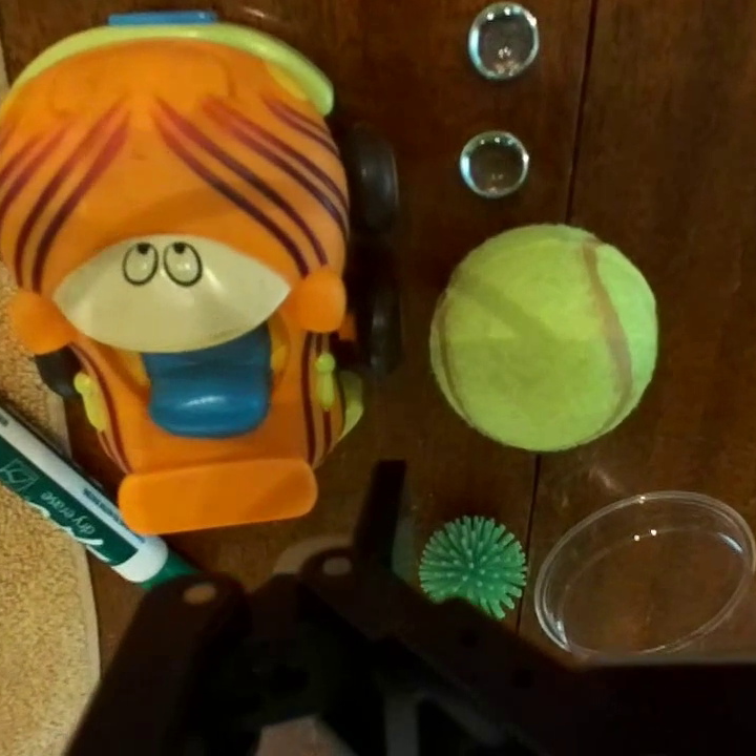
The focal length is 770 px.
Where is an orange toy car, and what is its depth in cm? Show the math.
Position in the image: (183, 232)
Opposite edges: (17, 291), (349, 247)
Size in pixels = sqrt((349 - 17)^2 + (291 - 247)^2) = 335 px
True size ≈ 7.0 cm
Depth = focal length * true size / size in pixels = 770 * 7.0 / 335 = 16.1 cm
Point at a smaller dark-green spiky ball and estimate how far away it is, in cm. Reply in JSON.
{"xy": [475, 564], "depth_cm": 26.7}
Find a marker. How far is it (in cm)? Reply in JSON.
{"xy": [46, 478], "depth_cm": 22.6}
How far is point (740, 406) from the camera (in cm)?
28.1
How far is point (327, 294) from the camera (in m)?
0.170
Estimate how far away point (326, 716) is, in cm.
11.5
